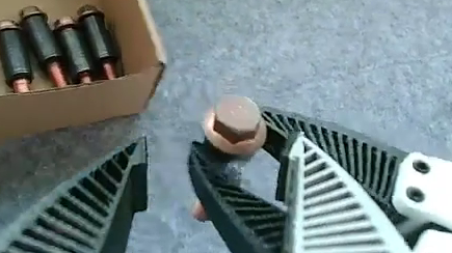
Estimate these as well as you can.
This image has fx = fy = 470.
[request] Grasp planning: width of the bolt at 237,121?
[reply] 0.6 in
